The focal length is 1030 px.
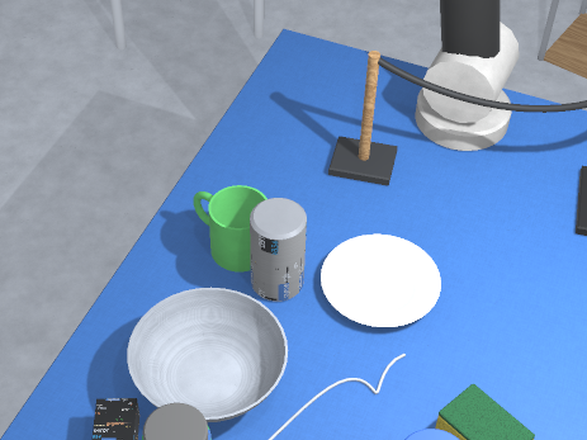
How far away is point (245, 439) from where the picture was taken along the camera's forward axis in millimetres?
1125

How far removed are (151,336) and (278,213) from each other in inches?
8.04

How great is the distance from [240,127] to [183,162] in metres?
1.07

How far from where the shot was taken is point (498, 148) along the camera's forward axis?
1.45m

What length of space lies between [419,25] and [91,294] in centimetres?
125.8

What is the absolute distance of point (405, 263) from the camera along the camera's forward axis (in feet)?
4.25

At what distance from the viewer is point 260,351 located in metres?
1.18

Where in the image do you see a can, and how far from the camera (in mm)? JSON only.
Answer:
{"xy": [278, 249], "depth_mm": 1180}

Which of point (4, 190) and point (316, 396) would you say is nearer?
point (316, 396)

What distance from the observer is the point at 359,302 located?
125.4cm

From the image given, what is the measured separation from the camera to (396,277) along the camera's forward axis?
128.2cm

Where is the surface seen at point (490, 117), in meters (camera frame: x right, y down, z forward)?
(0.274, -0.143, 1.441)

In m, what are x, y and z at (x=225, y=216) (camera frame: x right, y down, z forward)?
(-0.087, -0.005, 1.307)

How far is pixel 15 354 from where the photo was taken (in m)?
2.12

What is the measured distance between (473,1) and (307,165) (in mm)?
309

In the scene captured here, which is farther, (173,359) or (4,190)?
(4,190)

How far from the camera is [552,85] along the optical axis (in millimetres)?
2744

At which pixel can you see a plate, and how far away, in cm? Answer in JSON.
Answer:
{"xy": [380, 280], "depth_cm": 127.8}
